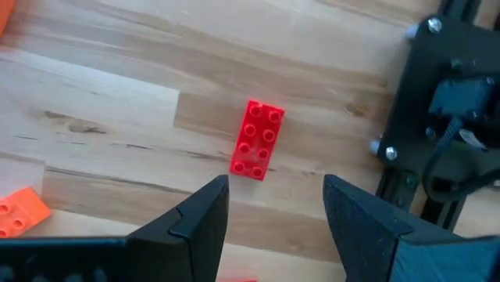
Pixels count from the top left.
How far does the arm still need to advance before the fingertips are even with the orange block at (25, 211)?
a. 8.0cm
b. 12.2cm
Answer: a
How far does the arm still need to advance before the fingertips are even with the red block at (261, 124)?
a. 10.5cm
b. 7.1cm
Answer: a
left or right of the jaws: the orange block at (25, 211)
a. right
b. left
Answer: b
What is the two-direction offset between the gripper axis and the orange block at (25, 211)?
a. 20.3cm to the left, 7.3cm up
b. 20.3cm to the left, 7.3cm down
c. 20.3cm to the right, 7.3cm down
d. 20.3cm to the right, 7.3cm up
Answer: b
